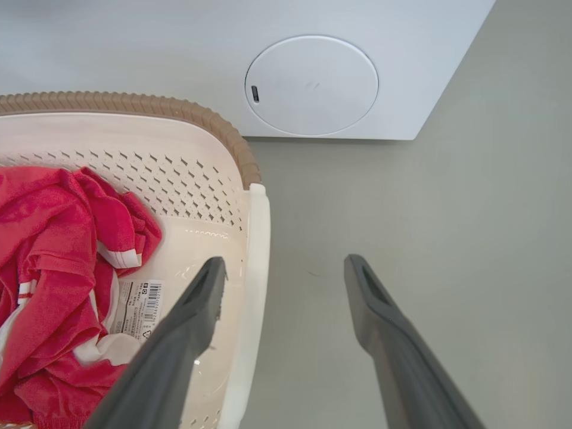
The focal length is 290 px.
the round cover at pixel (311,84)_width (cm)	12.4
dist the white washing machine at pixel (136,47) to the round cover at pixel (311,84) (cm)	15.5
